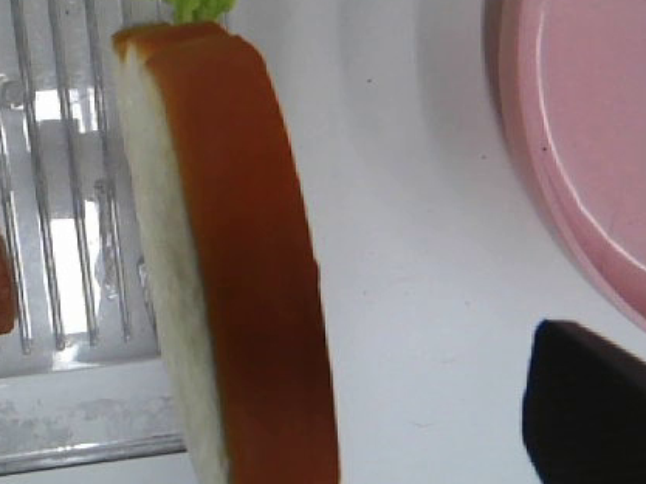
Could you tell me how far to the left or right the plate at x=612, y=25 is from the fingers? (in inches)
5.0 in right

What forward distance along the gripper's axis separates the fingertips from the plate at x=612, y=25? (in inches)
5.8 in

